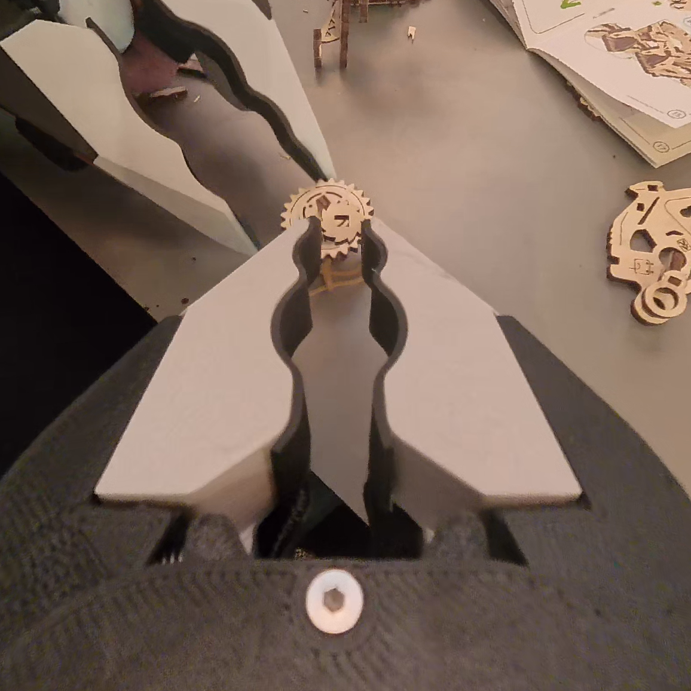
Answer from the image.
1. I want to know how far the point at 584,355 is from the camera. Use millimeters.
181 mm.
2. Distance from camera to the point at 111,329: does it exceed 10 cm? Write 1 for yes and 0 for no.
1
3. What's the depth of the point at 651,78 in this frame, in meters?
0.193 m or so.
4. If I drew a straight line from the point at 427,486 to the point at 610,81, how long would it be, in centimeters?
Roughly 21.1 cm.
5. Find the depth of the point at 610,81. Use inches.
Roughly 7.7 in from the viewpoint.
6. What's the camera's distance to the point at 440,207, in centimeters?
20.1 cm.
